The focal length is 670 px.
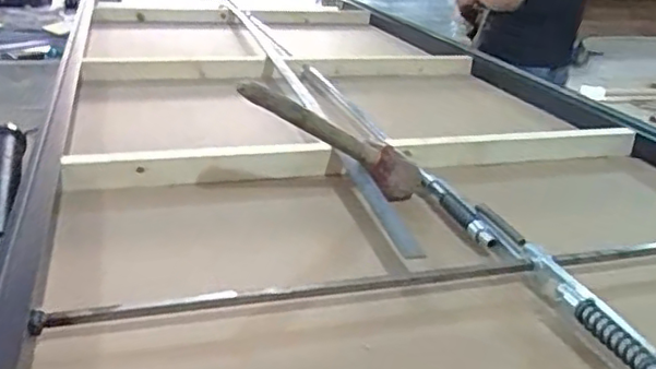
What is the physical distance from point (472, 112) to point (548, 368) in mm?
886

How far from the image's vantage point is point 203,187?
92.1 centimetres

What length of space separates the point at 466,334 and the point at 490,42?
205.0 cm

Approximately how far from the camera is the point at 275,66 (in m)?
1.457

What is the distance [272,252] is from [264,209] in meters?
0.089

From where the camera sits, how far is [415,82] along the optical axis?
1553mm

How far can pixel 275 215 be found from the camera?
898 millimetres

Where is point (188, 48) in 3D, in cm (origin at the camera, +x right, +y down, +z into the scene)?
(-44.2, -43.0, 210.0)

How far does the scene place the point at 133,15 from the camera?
7.123 feet

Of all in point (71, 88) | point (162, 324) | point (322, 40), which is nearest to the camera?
point (162, 324)

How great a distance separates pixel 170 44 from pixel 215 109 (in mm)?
926

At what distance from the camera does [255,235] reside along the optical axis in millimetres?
859

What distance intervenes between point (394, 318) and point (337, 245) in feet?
0.624

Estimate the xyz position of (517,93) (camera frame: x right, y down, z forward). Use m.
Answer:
(0.427, -0.205, 1.491)

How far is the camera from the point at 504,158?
42.19 inches

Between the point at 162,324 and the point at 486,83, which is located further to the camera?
the point at 486,83

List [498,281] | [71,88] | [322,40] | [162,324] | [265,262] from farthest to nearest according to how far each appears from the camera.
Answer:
[322,40], [71,88], [265,262], [498,281], [162,324]

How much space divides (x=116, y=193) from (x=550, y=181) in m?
0.631

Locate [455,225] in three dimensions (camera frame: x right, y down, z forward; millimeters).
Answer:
(160, 51, 843)

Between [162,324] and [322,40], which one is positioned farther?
[322,40]

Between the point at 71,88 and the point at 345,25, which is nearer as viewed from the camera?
the point at 71,88

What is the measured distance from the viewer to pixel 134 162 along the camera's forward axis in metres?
0.910

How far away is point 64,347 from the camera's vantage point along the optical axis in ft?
1.978
